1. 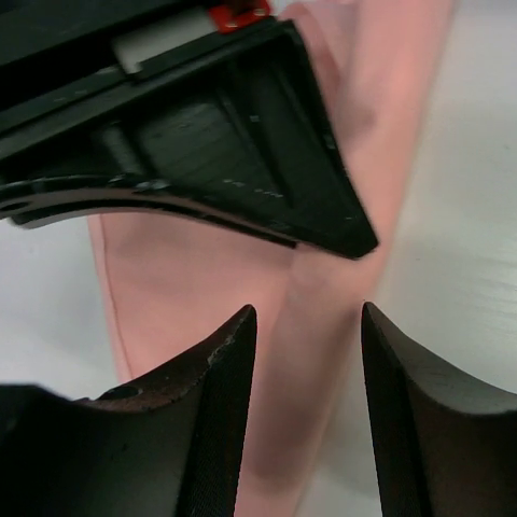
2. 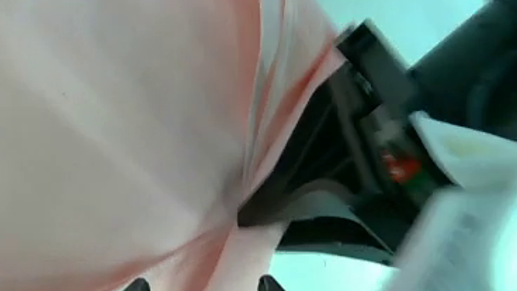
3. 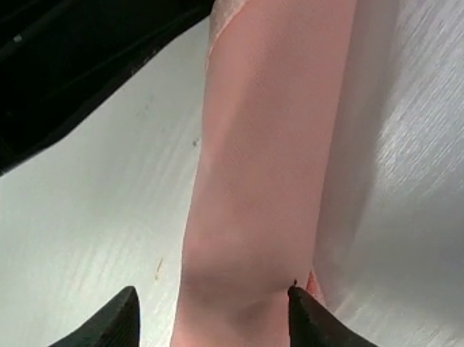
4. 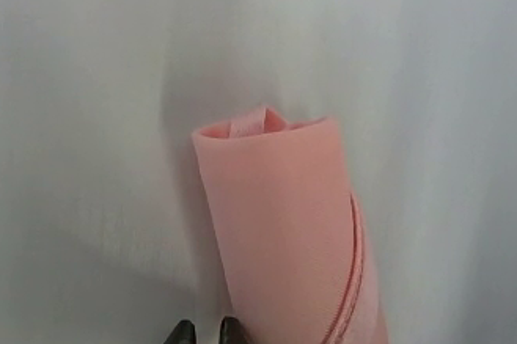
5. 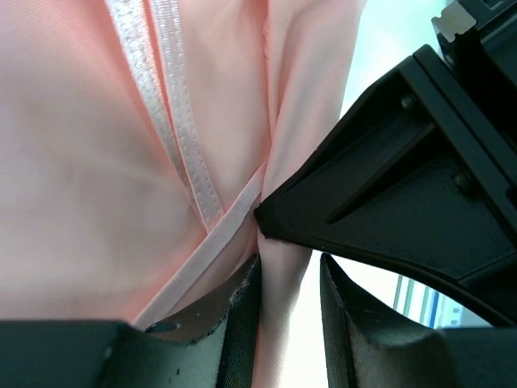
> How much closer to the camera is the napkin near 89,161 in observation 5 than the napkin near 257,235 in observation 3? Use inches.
1.5 inches
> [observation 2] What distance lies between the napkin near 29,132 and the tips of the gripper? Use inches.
approx. 4.5 inches
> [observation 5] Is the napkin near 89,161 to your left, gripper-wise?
yes
